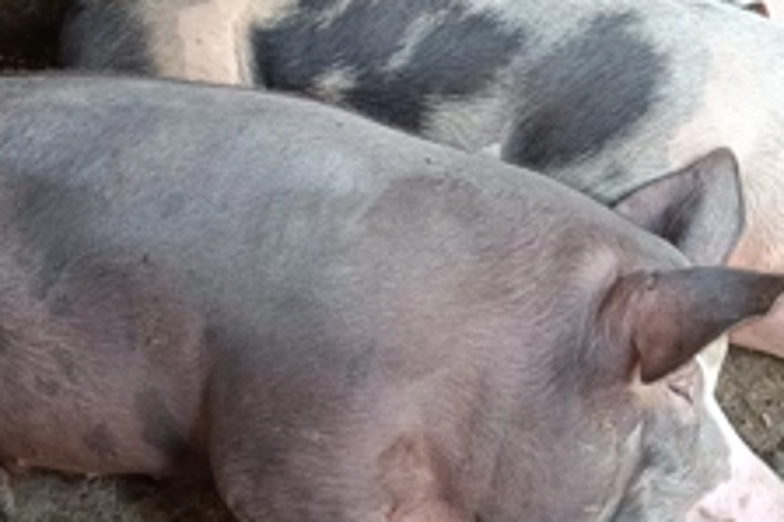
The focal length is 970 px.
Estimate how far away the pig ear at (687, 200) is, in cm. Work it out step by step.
Endpoints: (612, 207), (744, 207)
Actual size ≈ 13.7 cm
Size in pixels = 744 - 612 = 132 px
Distance from the camera = focal length × actual size / size in pixels = 970 × 13.7 / 132 = 100.7 cm
